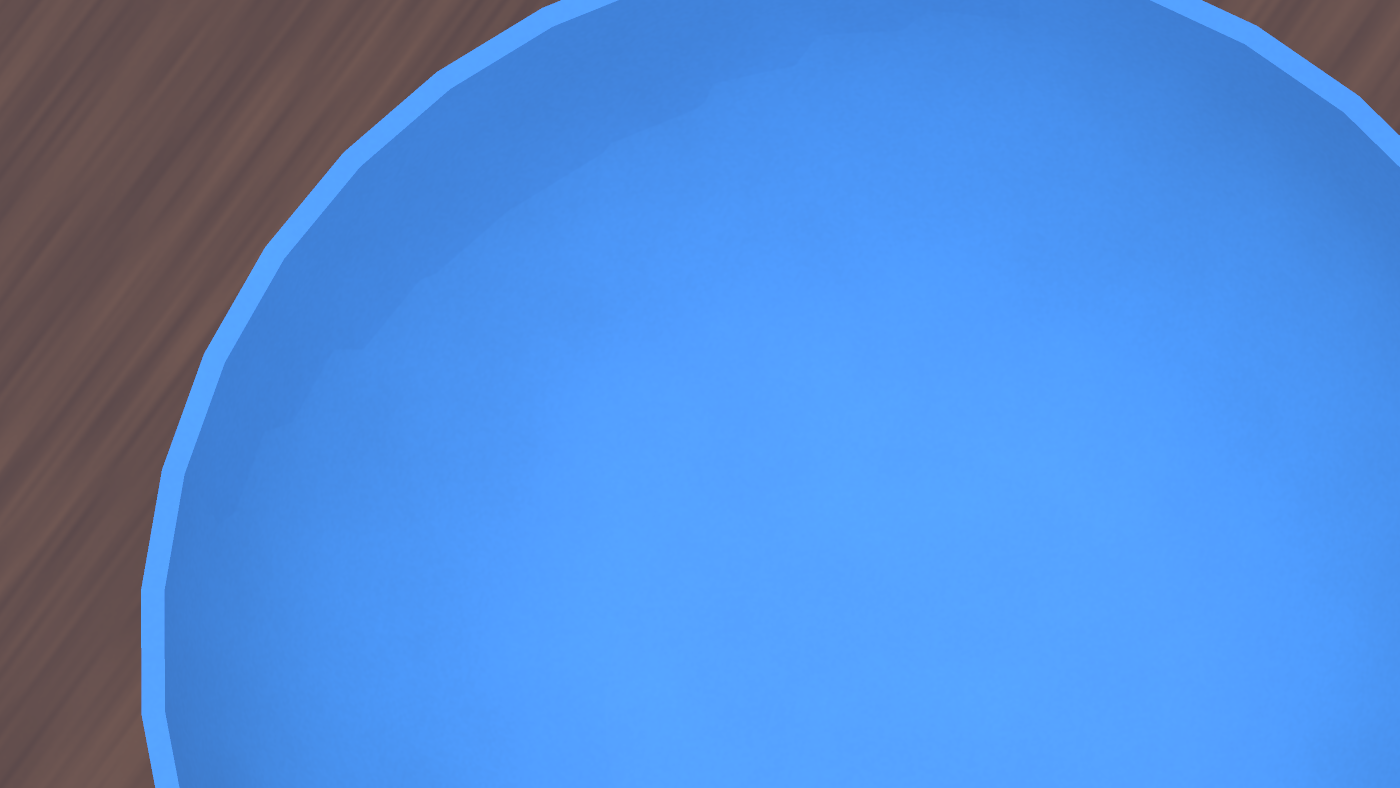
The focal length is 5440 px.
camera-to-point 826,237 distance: 0.74 m
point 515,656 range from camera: 0.74 m
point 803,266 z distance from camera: 0.74 m
